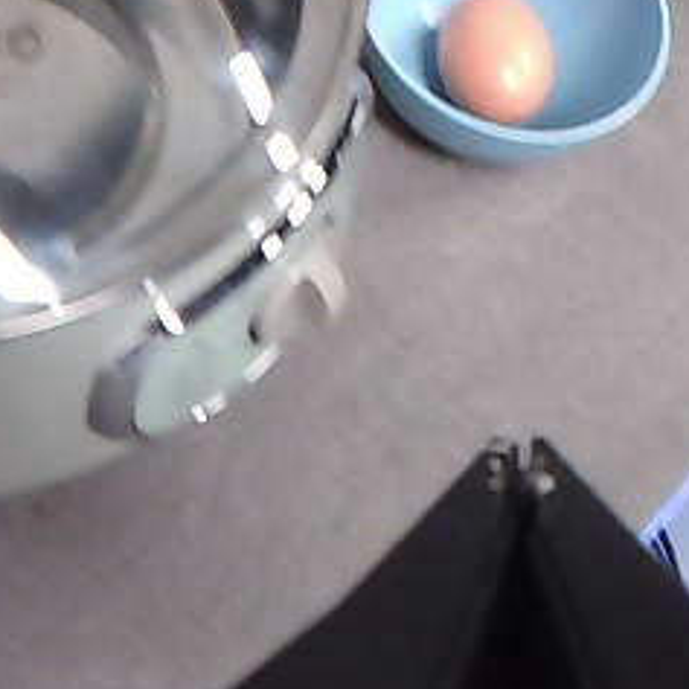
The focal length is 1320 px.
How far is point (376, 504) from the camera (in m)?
0.439
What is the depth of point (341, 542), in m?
0.431
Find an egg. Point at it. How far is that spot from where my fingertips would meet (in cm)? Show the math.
Where the fingertips would meet: pixel (518, 483), depth ≈ 13.3 cm
Egg: pixel (492, 39), depth ≈ 49.3 cm
Ahead = object depth - fingertip depth = 49.3 - 13.3 = 36.0 cm
Right of the fingertips ≈ -1.0 cm
Down from the fingertips ≈ -9.3 cm
Distance = √(ahead² + right² + down²) = √(36.0² + (-1.0)² + (-9.3)²) = 37.2 cm
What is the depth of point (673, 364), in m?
0.491
